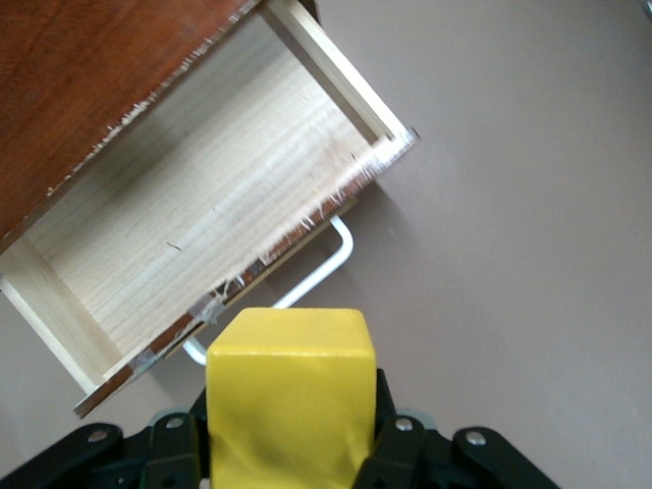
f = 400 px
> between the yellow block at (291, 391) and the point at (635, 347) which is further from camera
point at (635, 347)
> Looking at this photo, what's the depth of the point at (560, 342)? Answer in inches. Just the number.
17.4
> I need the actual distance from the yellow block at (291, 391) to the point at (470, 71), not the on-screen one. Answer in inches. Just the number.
17.5
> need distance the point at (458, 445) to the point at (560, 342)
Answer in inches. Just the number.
16.2
